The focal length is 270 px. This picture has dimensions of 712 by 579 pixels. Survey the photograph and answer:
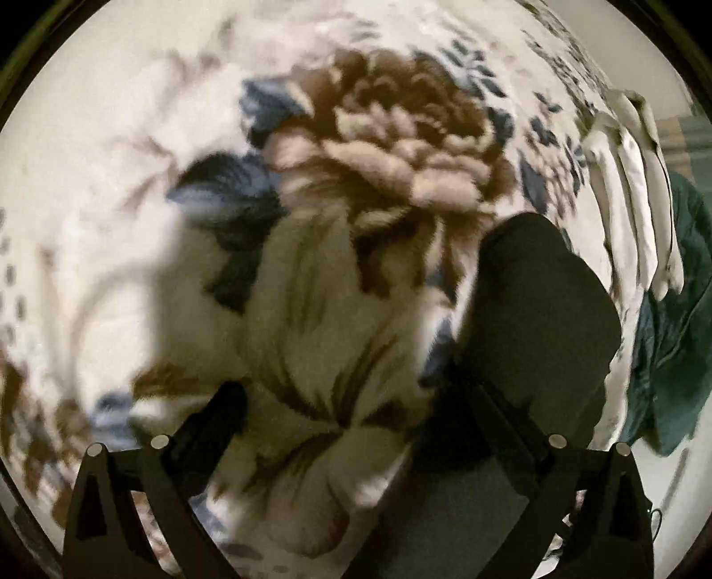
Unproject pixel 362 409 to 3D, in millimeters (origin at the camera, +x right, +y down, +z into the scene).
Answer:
(3, 50, 120)

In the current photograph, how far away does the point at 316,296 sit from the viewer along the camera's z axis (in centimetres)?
11.0

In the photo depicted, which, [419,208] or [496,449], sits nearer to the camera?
[496,449]

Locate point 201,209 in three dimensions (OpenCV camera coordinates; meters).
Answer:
(-0.061, -0.035, 0.091)

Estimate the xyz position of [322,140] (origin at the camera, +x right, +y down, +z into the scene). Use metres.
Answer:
(-0.015, -0.071, 0.108)

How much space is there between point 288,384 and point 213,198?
0.266 ft

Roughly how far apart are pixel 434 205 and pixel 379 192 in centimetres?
3.1

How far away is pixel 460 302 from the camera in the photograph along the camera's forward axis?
14.0 cm

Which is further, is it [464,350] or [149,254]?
[464,350]

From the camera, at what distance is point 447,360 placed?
138 millimetres

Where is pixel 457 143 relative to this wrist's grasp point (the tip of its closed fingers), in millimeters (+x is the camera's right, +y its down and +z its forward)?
(59, -128, 6)

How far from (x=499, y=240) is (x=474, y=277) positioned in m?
0.030

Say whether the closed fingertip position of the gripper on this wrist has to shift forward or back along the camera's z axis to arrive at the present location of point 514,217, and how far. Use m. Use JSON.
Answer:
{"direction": "forward", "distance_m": 0.026}

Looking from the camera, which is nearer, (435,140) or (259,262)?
(259,262)

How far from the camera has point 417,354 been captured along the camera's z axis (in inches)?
5.14

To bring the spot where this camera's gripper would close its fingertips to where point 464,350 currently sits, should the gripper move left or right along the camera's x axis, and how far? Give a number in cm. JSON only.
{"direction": "right", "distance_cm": 5.8}

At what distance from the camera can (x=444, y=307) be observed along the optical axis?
0.136 meters

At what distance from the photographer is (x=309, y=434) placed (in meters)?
0.111

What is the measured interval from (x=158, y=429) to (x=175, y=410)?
1.5 cm

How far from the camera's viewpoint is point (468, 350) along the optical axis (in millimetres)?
136

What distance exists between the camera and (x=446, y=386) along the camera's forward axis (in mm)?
139

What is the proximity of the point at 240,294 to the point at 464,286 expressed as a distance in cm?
11.1

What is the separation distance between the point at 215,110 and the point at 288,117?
0.035 m

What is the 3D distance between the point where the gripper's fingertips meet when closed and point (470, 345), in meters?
0.061

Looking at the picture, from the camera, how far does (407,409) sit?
13.0 centimetres
